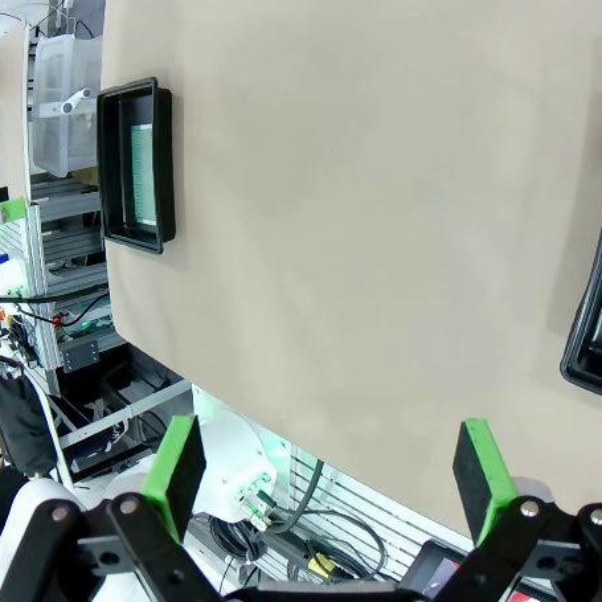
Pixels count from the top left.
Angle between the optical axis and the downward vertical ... 45°
